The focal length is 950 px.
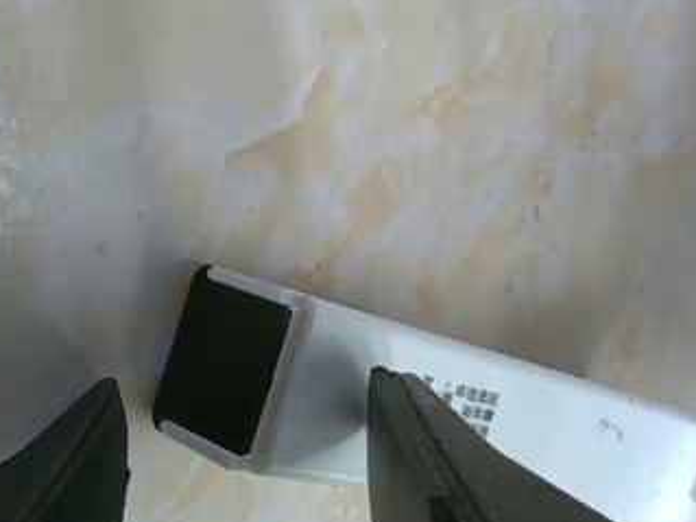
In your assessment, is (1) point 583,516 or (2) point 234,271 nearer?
(1) point 583,516

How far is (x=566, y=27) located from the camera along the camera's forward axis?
22.4 cm

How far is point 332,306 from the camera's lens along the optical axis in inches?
5.96

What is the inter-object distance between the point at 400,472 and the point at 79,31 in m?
0.076

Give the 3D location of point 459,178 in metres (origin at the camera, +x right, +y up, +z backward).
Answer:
(0.023, 0.018, -0.206)

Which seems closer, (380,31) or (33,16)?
(33,16)

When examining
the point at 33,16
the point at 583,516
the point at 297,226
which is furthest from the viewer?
the point at 297,226

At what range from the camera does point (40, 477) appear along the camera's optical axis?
98 mm

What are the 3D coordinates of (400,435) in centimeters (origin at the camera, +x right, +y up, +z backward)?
(0.7, -2.4, -12.8)

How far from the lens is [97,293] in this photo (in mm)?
144

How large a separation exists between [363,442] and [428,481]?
2.00 inches

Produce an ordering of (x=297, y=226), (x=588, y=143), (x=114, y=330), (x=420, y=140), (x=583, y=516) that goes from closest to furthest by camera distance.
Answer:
(x=583, y=516)
(x=114, y=330)
(x=297, y=226)
(x=420, y=140)
(x=588, y=143)

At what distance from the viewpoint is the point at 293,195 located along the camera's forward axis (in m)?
0.171

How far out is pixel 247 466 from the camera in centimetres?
14.5

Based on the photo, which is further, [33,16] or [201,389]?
[201,389]

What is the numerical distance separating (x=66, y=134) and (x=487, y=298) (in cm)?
11.9

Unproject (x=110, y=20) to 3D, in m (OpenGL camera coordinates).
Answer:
(-0.035, 0.035, -0.135)

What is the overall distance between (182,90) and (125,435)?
5.5 centimetres

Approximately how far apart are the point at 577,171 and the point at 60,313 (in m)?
0.147

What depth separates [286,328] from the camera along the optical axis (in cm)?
14.6

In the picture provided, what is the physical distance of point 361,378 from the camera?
157 mm

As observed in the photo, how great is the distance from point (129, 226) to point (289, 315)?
2.9cm

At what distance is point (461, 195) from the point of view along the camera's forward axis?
0.208m
